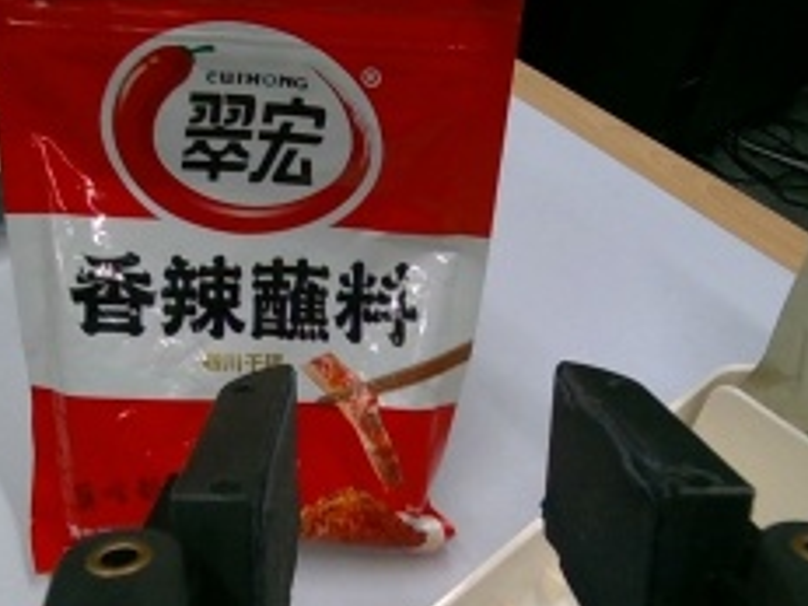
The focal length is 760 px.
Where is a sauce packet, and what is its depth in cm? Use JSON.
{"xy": [243, 267], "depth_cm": 22.8}
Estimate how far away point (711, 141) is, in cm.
179.7
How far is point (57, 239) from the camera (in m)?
0.22
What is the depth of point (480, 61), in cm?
20.5
